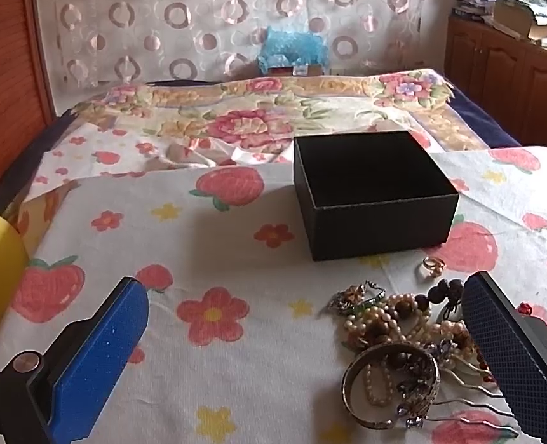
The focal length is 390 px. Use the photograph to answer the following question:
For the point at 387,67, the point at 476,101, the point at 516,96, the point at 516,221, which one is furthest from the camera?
the point at 387,67

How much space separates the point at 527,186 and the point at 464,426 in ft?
1.066

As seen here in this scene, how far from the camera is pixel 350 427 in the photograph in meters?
0.216

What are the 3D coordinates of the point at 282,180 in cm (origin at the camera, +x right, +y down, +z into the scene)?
(1.0, -4.7, 43.7)

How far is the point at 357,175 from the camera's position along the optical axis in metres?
0.416

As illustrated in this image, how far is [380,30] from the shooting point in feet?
6.437

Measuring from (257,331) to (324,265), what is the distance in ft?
0.283

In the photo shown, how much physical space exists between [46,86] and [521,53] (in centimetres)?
203.8

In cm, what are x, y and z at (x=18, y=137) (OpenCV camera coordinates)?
(-79.5, -22.8, 100.0)

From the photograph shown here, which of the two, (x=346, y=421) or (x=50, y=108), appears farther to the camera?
(x=50, y=108)

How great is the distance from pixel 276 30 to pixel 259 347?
2082 mm

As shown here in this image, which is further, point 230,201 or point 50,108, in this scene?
point 50,108

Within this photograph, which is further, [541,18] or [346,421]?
[541,18]

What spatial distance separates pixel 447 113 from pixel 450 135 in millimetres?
177

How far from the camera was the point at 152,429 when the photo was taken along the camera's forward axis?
8.53 inches

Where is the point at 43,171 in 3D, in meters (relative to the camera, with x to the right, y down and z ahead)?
(-0.563, -0.104, 0.829)

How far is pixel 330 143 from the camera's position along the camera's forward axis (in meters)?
0.399

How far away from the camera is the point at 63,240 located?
36.2cm

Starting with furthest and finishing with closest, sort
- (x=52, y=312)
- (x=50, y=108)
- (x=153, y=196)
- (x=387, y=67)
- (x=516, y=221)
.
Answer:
(x=387, y=67) > (x=50, y=108) > (x=153, y=196) > (x=516, y=221) > (x=52, y=312)

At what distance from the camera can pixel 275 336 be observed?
27.7 centimetres

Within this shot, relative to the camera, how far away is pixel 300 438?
0.212 m

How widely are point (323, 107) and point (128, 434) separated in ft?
4.088

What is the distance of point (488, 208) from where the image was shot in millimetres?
376
